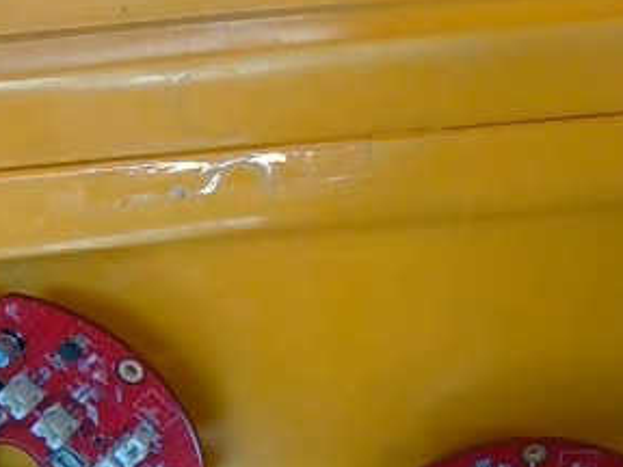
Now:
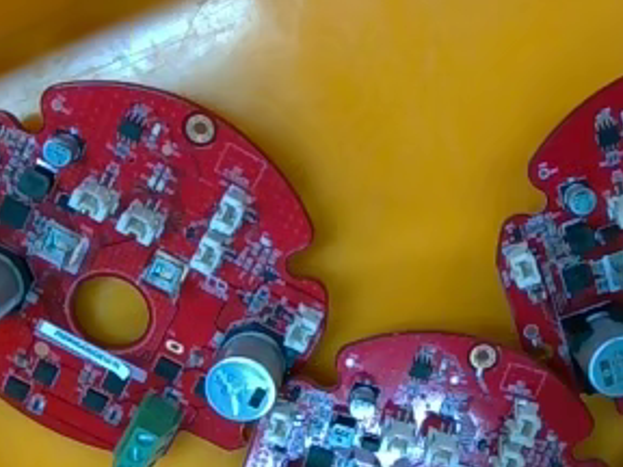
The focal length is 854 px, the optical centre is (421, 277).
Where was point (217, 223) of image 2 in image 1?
[121, 453]
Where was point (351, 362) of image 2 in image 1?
out of view
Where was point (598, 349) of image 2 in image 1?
out of view
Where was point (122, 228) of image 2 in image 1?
[36, 430]
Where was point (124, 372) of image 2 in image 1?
out of view
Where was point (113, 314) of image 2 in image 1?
out of view
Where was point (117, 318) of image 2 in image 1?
out of view
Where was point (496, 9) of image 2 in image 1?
[428, 333]
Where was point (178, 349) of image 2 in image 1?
out of view
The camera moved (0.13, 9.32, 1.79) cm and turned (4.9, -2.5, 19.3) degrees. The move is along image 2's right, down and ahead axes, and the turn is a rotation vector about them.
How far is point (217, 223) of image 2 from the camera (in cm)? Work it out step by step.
Same point in image 1: (121, 453)
Lens distortion: small
With the camera's turn undone = (121, 453) rotated by (-4.9, 2.5, -19.3) degrees = (242, 612)
Shift in y = 612 − 223 = 389 px
Pixels from centre = 612 − 277 = 335 px
Depth = (focal length × move down − pixels from centre × move ahead) ÷ shift = (854 × 9.32 − 335 × 1.79) ÷ 389 = (7959.28 − 599.65) ÷ 389 = 7359.63 ÷ 389 = 18.9 cm
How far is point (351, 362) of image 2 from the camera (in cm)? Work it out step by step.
Same point in image 1: out of view, so can't triangulate
Estimated depth ≈ 20.2 cm
